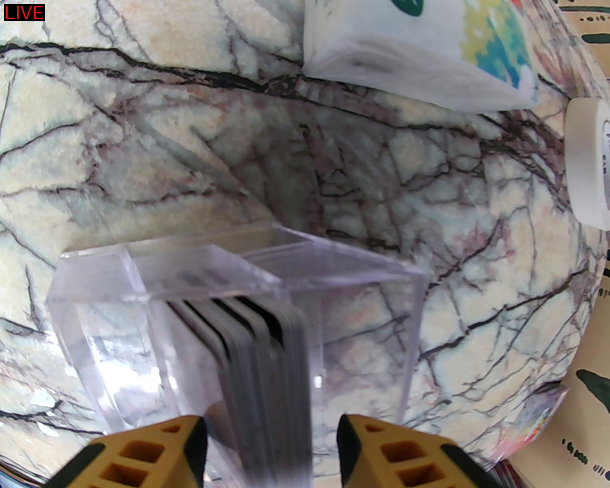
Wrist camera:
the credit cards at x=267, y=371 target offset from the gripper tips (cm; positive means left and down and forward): +0, -3, -1
